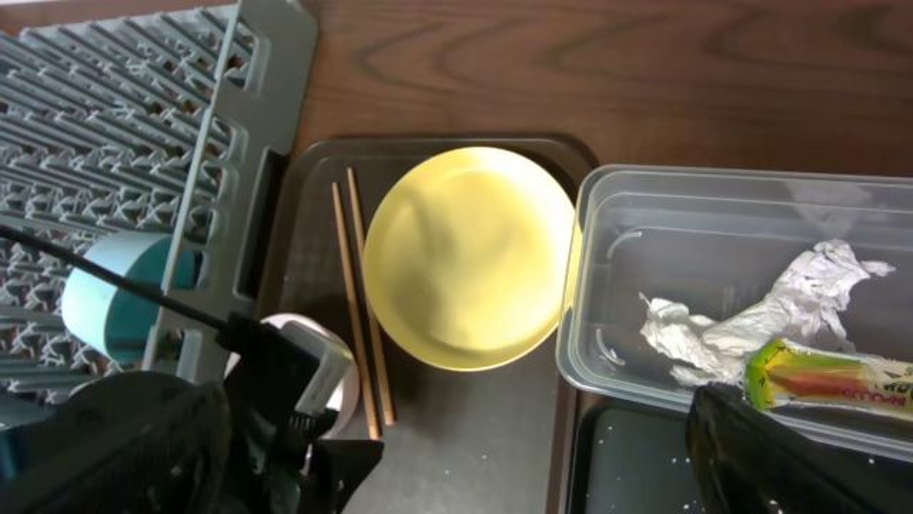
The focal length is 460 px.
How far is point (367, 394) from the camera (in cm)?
39.9
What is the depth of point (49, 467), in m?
0.061
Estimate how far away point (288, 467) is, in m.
0.253
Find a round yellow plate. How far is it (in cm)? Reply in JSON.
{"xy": [467, 244], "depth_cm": 40.1}
